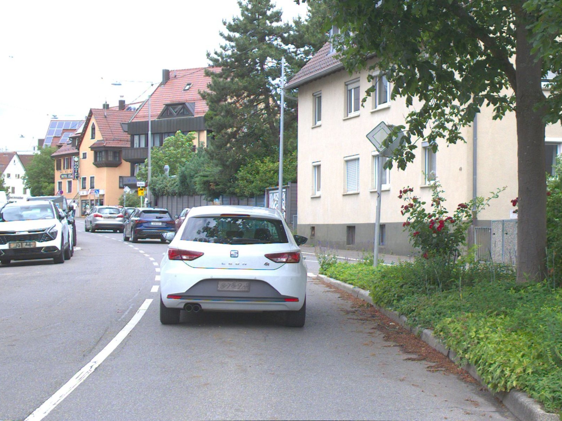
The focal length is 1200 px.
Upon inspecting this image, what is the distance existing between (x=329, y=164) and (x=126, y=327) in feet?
114

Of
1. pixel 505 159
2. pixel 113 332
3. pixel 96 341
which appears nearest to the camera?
pixel 96 341

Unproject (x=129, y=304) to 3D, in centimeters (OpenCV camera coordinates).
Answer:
(-215, 133, 1710)

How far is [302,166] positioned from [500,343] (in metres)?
47.4

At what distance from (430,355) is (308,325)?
234cm

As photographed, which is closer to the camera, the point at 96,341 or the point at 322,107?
the point at 96,341

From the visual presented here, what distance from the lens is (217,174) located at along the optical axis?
202 feet

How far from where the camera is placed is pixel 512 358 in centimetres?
889

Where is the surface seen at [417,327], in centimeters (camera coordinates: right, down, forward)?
(158, 134, 1392)

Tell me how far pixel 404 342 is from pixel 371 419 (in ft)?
16.2

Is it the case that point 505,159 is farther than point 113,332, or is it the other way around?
point 505,159

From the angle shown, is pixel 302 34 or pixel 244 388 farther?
pixel 302 34

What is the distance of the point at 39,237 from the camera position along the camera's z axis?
29799 mm

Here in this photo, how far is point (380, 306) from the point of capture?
17200 millimetres

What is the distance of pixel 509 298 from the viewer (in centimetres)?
1132

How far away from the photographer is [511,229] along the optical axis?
32.7m

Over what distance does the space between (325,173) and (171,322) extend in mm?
35935

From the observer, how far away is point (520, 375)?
8626 mm

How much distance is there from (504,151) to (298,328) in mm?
22302

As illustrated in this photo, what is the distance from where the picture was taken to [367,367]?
35.8 ft

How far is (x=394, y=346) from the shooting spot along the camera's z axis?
41.8 feet

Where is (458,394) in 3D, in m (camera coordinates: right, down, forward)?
(1.38, 1.42, 9.33)

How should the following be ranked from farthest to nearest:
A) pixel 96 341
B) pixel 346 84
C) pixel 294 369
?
pixel 346 84, pixel 96 341, pixel 294 369
